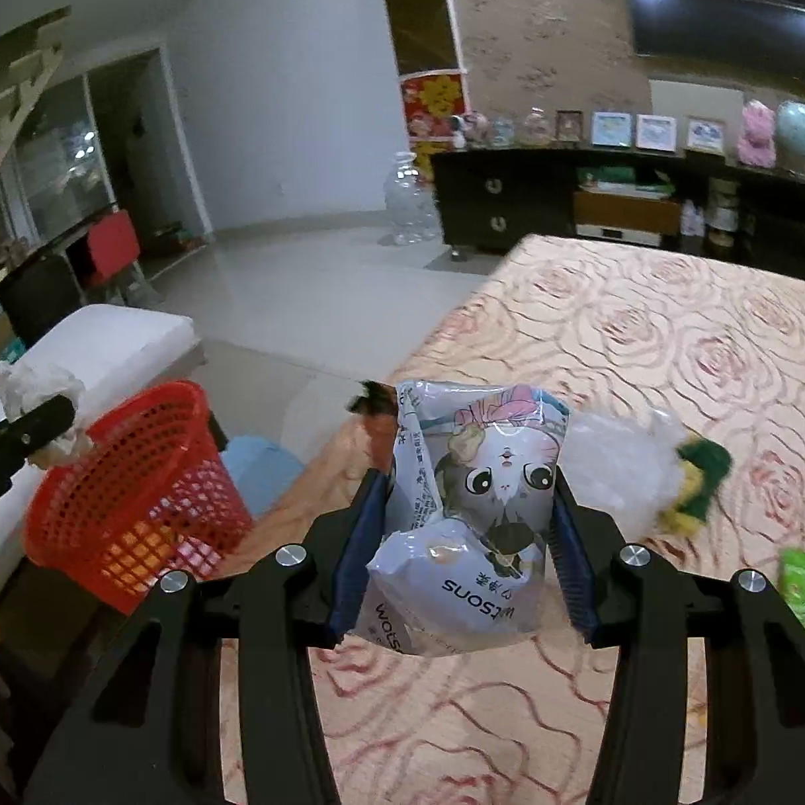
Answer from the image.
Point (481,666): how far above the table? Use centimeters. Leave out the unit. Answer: 0.0
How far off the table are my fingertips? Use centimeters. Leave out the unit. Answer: 10.1
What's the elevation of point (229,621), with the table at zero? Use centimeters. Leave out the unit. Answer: 14.3
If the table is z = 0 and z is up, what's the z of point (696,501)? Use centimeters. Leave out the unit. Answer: 2.4
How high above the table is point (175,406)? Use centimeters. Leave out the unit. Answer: 3.8
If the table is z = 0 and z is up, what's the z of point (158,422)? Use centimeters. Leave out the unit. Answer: 2.4
